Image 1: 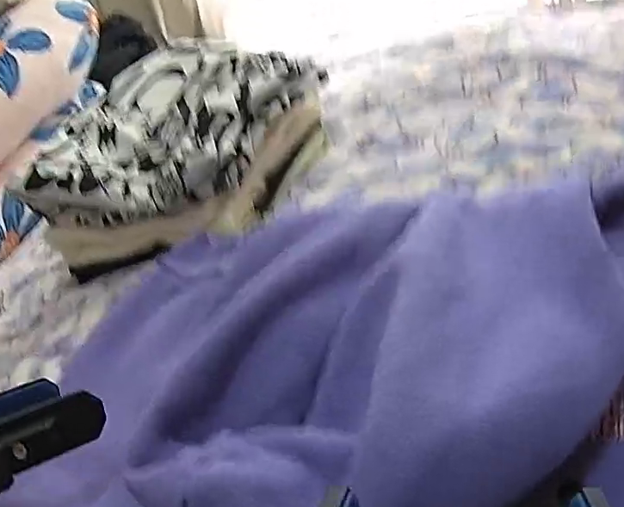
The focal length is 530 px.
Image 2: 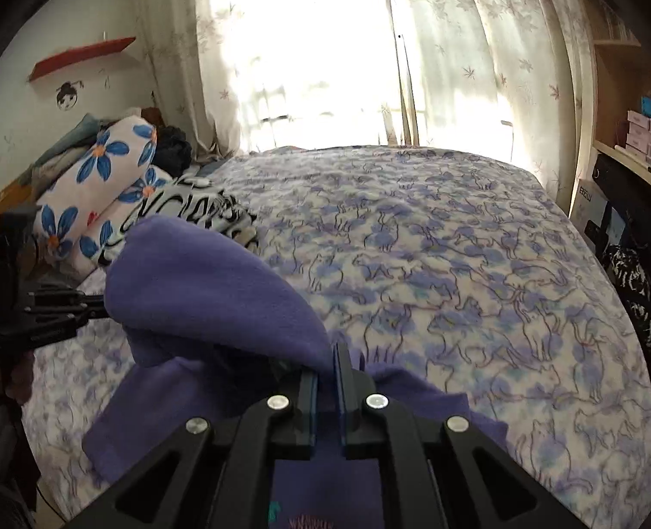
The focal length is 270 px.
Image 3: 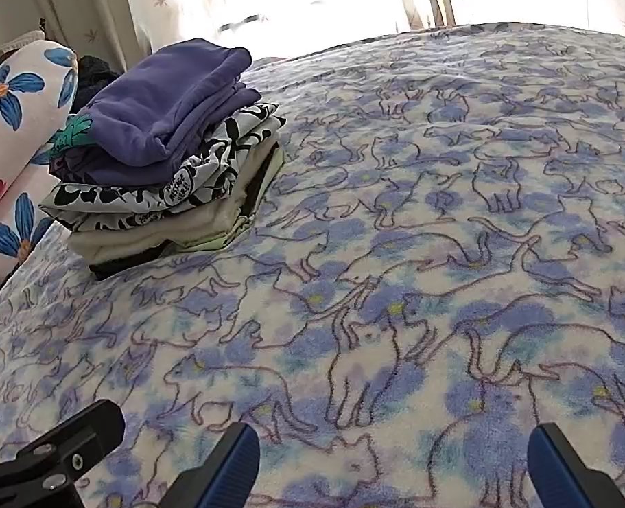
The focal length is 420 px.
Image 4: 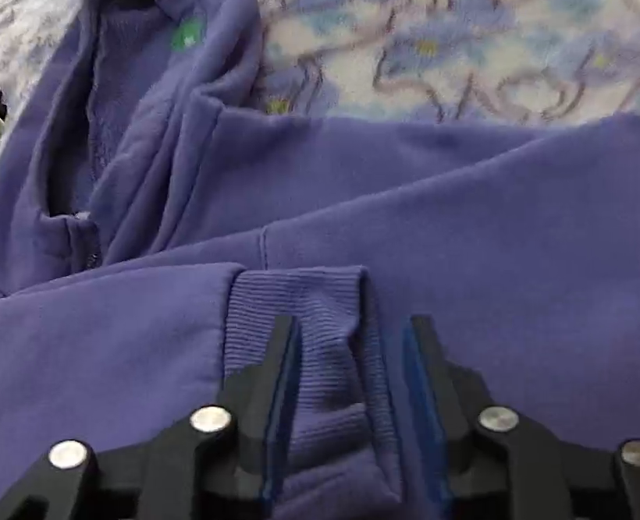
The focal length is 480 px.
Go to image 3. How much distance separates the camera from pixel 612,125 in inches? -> 19.2 inches
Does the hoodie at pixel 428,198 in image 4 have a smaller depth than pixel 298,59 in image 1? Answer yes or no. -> Yes
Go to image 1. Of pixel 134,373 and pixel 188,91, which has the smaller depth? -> Pixel 134,373
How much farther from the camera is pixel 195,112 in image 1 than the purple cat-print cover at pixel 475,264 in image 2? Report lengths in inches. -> 4.5 inches
